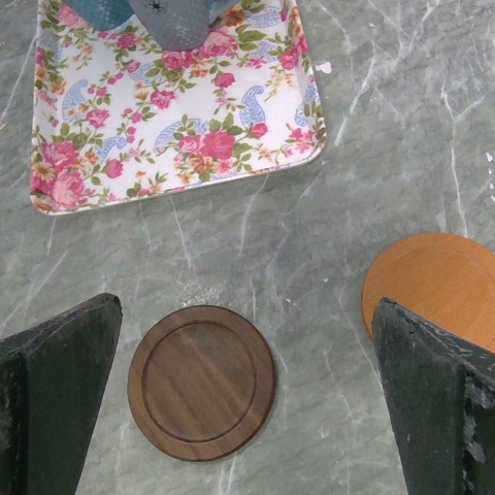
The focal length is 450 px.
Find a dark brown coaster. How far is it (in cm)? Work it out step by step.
Pixel: (200, 387)
Endpoints: (201, 306), (201, 460)
Apparent size = 460 − 306 = 154 px
Real size ≈ 8.8 cm
Depth = focal length × real size ÷ apparent size = 450 × 8.8 ÷ 154 = 25.7 cm
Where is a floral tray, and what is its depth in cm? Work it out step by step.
Pixel: (158, 123)
Endpoints: (34, 107), (321, 107)
Apparent size = 321 − 34 = 287 px
Real size ≈ 22.2 cm
Depth = focal length × real size ÷ apparent size = 450 × 22.2 ÷ 287 = 34.8 cm
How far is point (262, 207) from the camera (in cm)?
30.4
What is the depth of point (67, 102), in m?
0.356
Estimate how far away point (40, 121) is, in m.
0.342
